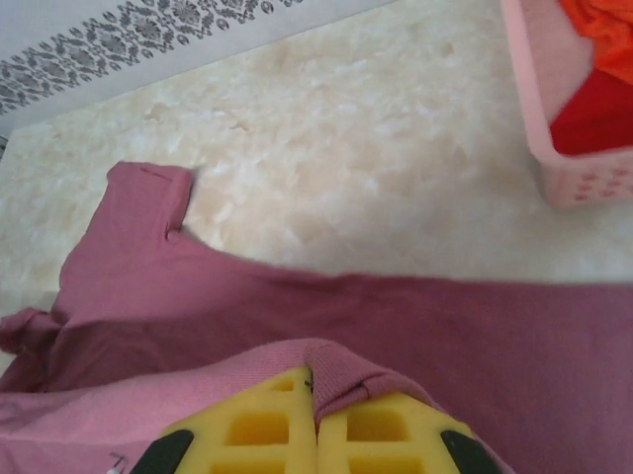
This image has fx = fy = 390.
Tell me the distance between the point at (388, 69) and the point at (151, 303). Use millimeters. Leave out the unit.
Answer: 334
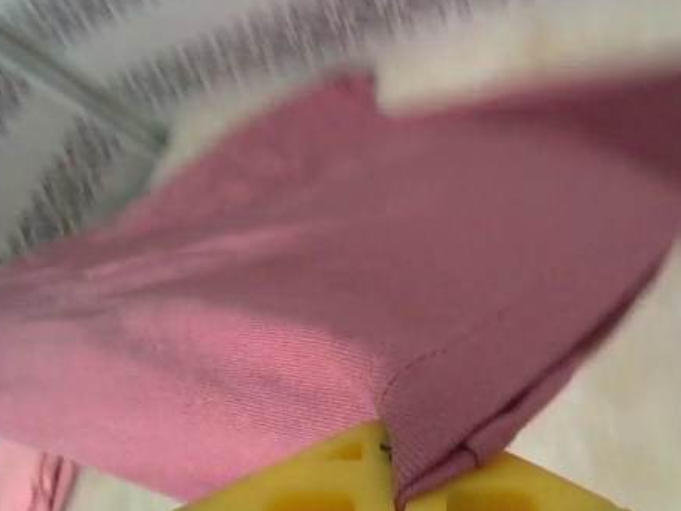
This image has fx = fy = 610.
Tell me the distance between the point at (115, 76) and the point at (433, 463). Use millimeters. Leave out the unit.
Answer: 836
